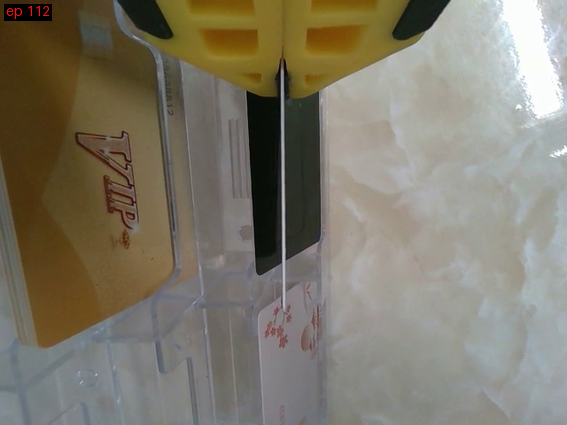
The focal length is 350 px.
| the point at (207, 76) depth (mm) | 152 |
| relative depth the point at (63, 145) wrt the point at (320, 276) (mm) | -92 |
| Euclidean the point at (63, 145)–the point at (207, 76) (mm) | 83 |
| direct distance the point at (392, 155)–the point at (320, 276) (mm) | 68 |
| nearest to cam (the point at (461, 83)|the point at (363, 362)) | point at (461, 83) |
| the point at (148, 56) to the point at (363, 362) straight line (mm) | 171 |
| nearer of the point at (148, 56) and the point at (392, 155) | point at (148, 56) |
